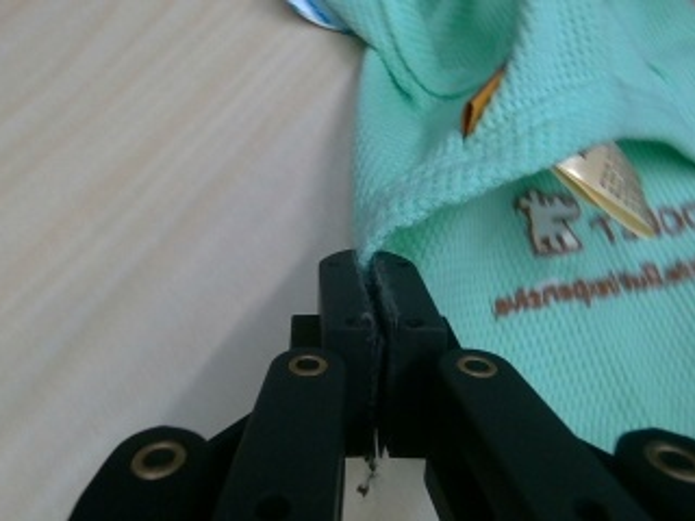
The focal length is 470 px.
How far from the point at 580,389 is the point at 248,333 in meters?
0.09

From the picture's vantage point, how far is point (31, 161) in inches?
5.99

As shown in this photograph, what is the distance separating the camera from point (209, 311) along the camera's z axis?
0.14 m

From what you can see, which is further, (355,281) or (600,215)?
(600,215)

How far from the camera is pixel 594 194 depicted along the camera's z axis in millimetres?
127

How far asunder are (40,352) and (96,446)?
3.2 cm

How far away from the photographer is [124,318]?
0.442 feet

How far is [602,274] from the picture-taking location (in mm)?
131

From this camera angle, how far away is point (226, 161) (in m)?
0.16

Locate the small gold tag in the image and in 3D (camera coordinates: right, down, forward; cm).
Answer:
[611, 185], at (7.1, -2.0, 13.1)

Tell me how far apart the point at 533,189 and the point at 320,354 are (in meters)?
0.09

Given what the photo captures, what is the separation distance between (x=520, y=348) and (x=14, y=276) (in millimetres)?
147

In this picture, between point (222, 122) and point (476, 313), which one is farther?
point (222, 122)

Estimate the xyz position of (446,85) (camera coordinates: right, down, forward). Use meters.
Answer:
(0.034, -0.060, 0.163)

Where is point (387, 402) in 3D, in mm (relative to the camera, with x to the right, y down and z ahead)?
(7, 24, 80)

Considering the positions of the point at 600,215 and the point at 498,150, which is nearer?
the point at 498,150

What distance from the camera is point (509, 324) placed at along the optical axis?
124 millimetres

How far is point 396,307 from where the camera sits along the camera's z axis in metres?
0.08
